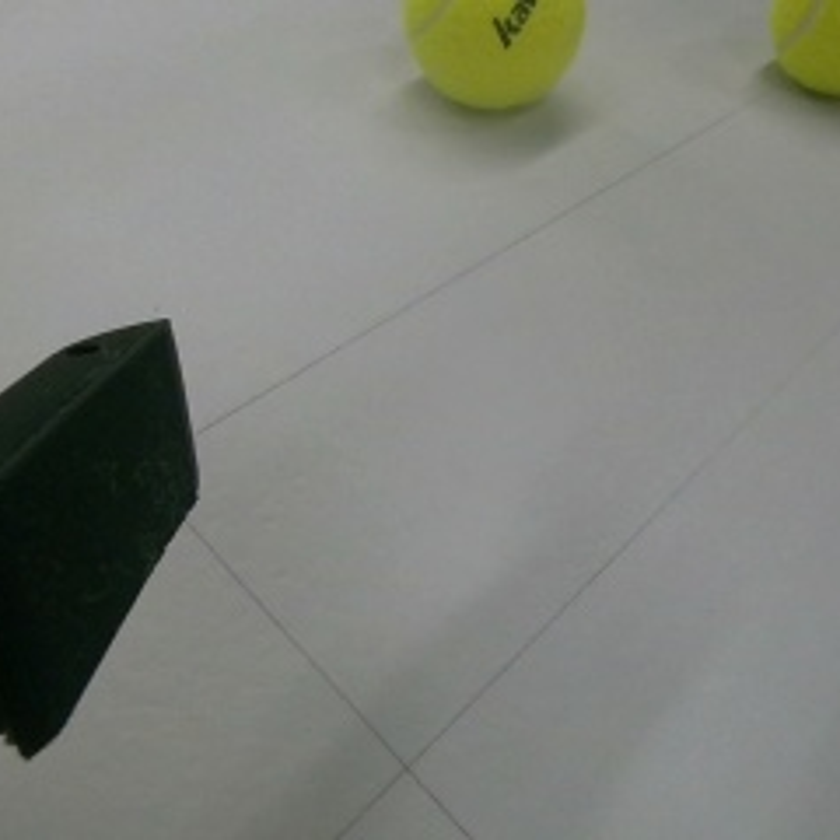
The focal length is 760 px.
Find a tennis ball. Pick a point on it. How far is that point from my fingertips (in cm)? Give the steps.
Where the fingertips would meet: at (526, 387), depth ≈ 10.8 cm
Tennis ball: at (491, 43), depth ≈ 25.2 cm
Forward = object depth - fingertip depth = 25.2 - 10.8 = 14.4 cm
Right of the fingertips ≈ -0.5 cm
Down from the fingertips ≈ -12.1 cm
Distance = sqrt(forward^2 + right^2 + down^2) = sqrt(14.4^2 + (-0.5)^2 + (-12.1)^2) = 18.8 cm
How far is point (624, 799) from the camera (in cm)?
13.9
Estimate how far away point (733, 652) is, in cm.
16.1
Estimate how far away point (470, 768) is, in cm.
14.0
